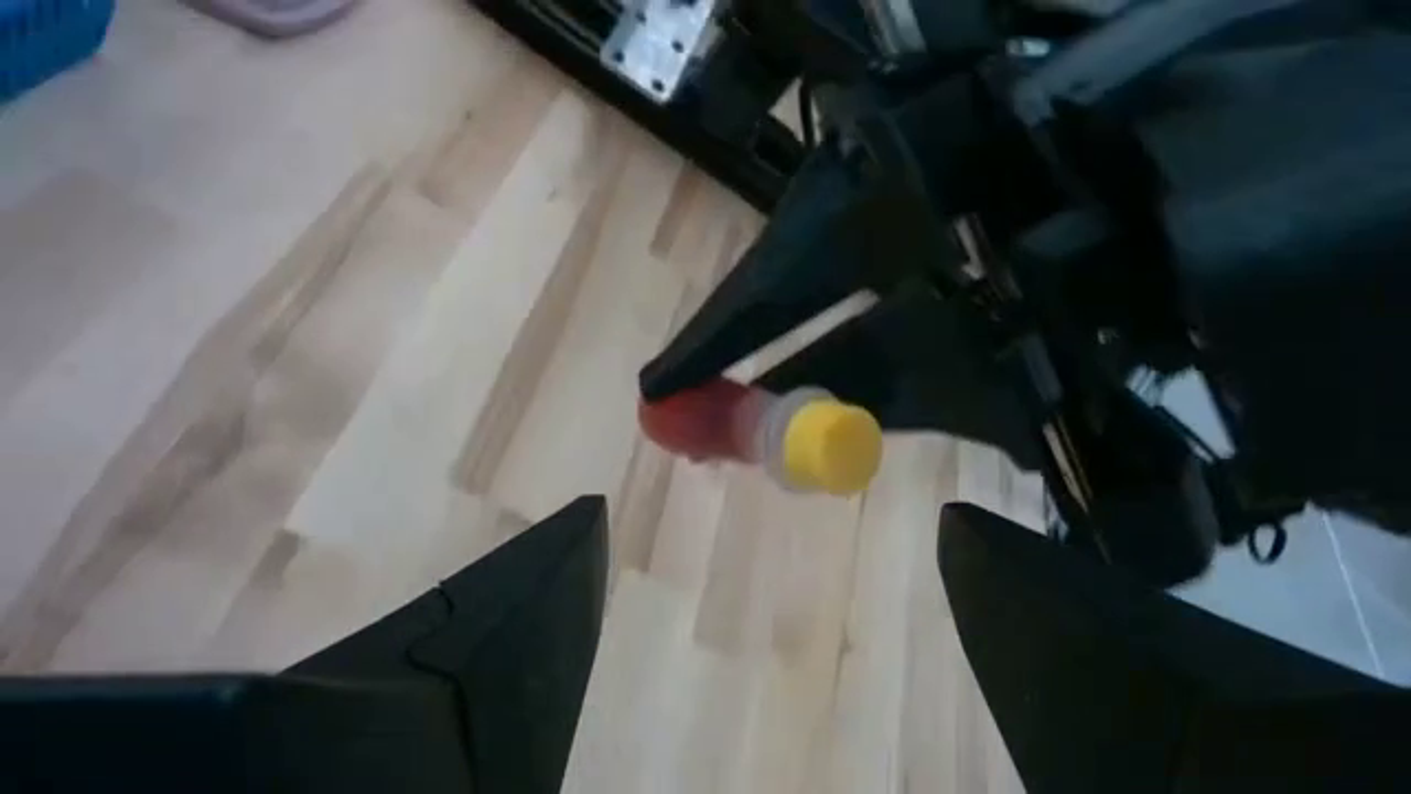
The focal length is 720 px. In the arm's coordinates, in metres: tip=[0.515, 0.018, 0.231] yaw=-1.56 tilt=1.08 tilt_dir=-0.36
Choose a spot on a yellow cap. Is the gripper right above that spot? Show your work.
Yellow cap: pixel (834, 448)
Spot straight below the gripper: (416, 743)
Error right in the picture ≈ 0.010 m
Error up in the picture ≈ 0.016 m
Picture right, in the arm's axes = (cos(yaw), sin(yaw)) = (cos(-1.56), sin(-1.56)) = (0.011, -1.000)
Picture up, in the arm's axes = (-sin(yaw), cos(yaw)) = (1.000, 0.011)
Move = error right · picture right + error up · picture up = 0.010 · (0.011, -1.000) + 0.016 · (1.000, 0.011) = (0.016, -0.010) m
Goal = tip + move = (0.515, 0.018) + (0.016, -0.010) = (0.531, 0.008) m
Length of the move = √(0.016² + (-0.010)²) = 0.019 m
Lined up (within 0.02 m)? 0.019 < 0.02, so yes
